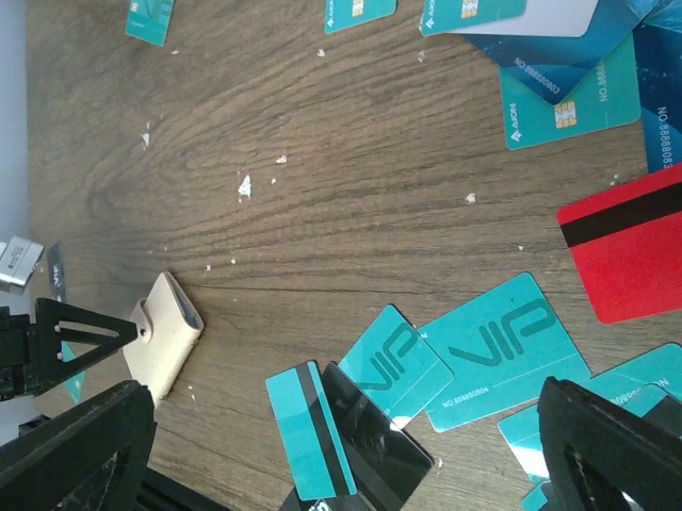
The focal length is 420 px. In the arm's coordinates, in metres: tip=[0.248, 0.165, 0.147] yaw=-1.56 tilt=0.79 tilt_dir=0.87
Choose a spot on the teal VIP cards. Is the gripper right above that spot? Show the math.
Teal VIP cards: at (501, 351)
Where the gripper would land: (514, 336)
Offset right in the picture ≈ -0.007 m
Offset up in the picture ≈ -0.008 m
Picture right, in the arm's axes = (cos(yaw), sin(yaw)) = (cos(-1.56), sin(-1.56)) = (0.011, -1.000)
Picture up, in the arm's axes = (-sin(yaw), cos(yaw)) = (1.000, 0.011)
Move = offset right × picture right + offset up × picture up = -0.007 × (0.011, -1.000) + (-0.008) × (1.000, 0.011) = (-0.008, 0.007) m
New position = tip + move = (0.248, 0.165) + (-0.008, 0.007) = (0.240, 0.172) m
Length of the move = √((-0.008)² + 0.007²) = 0.011 m
Lined up (within 0.02 m)? 0.011 < 0.02, so yes
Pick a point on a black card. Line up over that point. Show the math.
Black card: at (373, 442)
Where the gripper would land: (514, 336)
Offset right in the picture ≈ -0.083 m
Offset up in the picture ≈ -0.071 m
Picture right, in the arm's axes = (cos(yaw), sin(yaw)) = (cos(-1.56), sin(-1.56)) = (0.011, -1.000)
Picture up, in the arm's axes = (-sin(yaw), cos(yaw)) = (1.000, 0.011)
Move = offset right × picture right + offset up × picture up = -0.083 × (0.011, -1.000) + (-0.071) × (1.000, 0.011) = (-0.072, 0.082) m
New position = tip + move = (0.248, 0.165) + (-0.072, 0.082) = (0.176, 0.247) m
Length of the move = √((-0.072)² + 0.082²) = 0.109 m
Lined up before the move (within 0.02 m)? 0.109 ≥ 0.02, so no
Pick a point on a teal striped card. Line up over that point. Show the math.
Teal striped card: at (304, 426)
Where the gripper would land: (514, 336)
Offset right in the picture ≈ -0.139 m
Offset up in the picture ≈ -0.074 m
Picture right, in the arm's axes = (cos(yaw), sin(yaw)) = (cos(-1.56), sin(-1.56)) = (0.011, -1.000)
Picture up, in the arm's axes = (-sin(yaw), cos(yaw)) = (1.000, 0.011)
Move = offset right × picture right + offset up × picture up = -0.139 × (0.011, -1.000) + (-0.074) × (1.000, 0.011) = (-0.076, 0.138) m
New position = tip + move = (0.248, 0.165) + (-0.076, 0.138) = (0.172, 0.303) m
Length of the move = √((-0.076)² + 0.138²) = 0.158 m
Lined up before the move (within 0.02 m)? 0.158 ≥ 0.02, so no
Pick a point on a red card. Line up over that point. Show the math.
Red card: at (629, 245)
Where the gripper would land: (514, 336)
Offset right in the picture ≈ 0.047 m
Offset up in the picture ≈ 0.042 m
Picture right, in the arm's axes = (cos(yaw), sin(yaw)) = (cos(-1.56), sin(-1.56)) = (0.011, -1.000)
Picture up, in the arm's axes = (-sin(yaw), cos(yaw)) = (1.000, 0.011)
Move = offset right × picture right + offset up × picture up = 0.047 × (0.011, -1.000) + 0.042 × (1.000, 0.011) = (0.043, -0.047) m
New position = tip + move = (0.248, 0.165) + (0.043, -0.047) = (0.291, 0.118) m
Length of the move = √(0.043² + (-0.047)²) = 0.064 m
Lined up before the move (within 0.02 m)? 0.064 ≥ 0.02, so no
